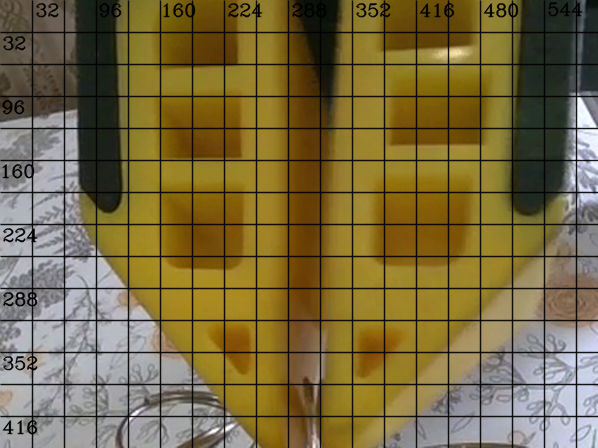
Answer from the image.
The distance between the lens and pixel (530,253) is 2.8 in.
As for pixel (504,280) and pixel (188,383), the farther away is pixel (188,383).
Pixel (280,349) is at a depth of 3.0 in.
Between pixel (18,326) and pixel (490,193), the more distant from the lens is pixel (18,326).
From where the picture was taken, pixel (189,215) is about 3.3 in away.
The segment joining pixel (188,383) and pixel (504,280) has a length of 11.2 in.
